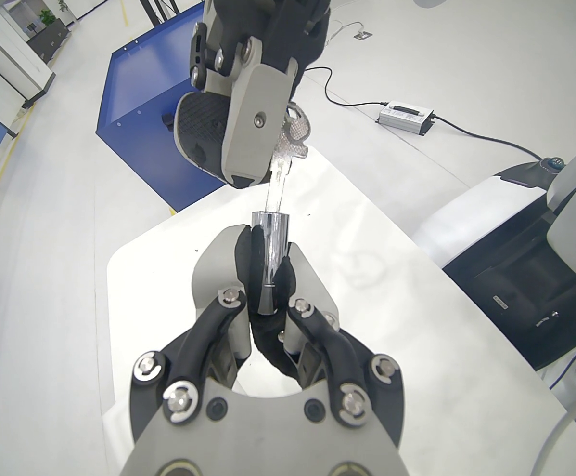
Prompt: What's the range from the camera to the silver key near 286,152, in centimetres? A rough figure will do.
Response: 12 centimetres

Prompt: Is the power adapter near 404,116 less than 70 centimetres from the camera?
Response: No

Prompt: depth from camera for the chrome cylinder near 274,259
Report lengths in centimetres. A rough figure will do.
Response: 11 centimetres

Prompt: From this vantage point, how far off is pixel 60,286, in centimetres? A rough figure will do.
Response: 134 centimetres

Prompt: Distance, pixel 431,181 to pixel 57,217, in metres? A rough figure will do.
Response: 2.74 metres

